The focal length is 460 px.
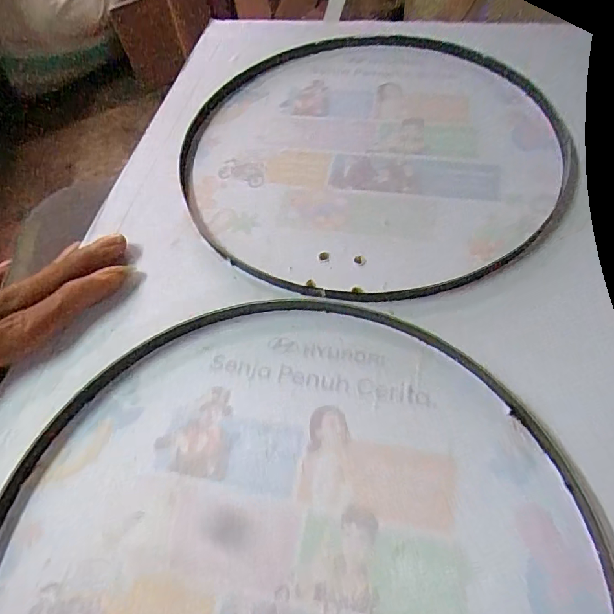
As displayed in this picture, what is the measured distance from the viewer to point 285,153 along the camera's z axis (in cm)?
25.0

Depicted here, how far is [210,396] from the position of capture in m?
0.183

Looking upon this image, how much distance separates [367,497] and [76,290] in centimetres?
15.0

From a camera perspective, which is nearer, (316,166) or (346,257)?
(346,257)

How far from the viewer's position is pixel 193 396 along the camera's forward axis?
183mm

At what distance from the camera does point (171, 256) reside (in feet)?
0.727

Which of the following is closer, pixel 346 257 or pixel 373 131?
pixel 346 257

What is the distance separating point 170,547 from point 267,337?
0.084 metres

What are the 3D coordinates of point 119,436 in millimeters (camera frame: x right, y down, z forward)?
(-73, 50, 178)

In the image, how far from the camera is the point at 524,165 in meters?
0.235

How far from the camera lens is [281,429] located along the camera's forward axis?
173 mm

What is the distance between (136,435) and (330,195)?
5.59 inches

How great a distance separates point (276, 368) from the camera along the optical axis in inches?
7.34

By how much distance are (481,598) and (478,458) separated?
42 millimetres

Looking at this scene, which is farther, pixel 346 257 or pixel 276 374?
pixel 346 257

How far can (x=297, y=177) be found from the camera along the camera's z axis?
0.787ft

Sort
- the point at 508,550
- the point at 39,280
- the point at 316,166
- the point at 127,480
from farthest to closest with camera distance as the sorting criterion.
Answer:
1. the point at 316,166
2. the point at 39,280
3. the point at 127,480
4. the point at 508,550

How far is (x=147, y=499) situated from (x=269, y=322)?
81mm

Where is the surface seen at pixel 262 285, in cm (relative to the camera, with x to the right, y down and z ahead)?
(-2.0, -0.9, 20.5)

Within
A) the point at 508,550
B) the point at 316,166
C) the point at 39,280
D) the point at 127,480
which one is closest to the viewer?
the point at 508,550

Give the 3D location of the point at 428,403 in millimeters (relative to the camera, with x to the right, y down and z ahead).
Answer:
(46, 37, 173)

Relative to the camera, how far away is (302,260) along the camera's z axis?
0.704 feet

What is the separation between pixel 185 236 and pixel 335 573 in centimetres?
16.0
